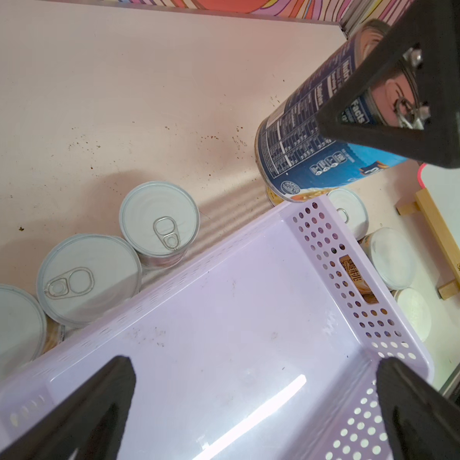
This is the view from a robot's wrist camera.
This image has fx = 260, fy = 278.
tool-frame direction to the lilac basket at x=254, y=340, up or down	down
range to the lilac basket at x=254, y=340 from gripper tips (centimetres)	22.9
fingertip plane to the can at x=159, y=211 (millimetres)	171
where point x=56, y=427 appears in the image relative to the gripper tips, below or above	below
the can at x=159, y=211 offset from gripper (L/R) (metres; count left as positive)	+0.093
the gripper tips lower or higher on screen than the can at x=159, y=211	lower
